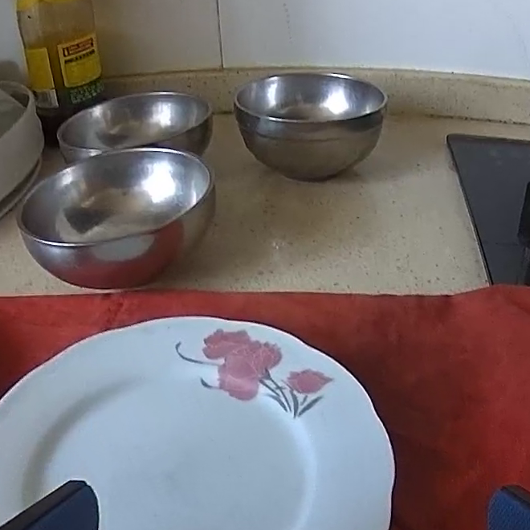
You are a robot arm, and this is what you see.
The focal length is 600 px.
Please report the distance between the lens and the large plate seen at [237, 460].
It's roughly 23.8 cm from the lens.

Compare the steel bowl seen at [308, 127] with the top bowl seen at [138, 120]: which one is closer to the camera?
The steel bowl is closest.

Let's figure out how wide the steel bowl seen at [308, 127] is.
I'd put it at 9.9 cm.

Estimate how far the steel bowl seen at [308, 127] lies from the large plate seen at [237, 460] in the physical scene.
The distance is about 23.3 cm.

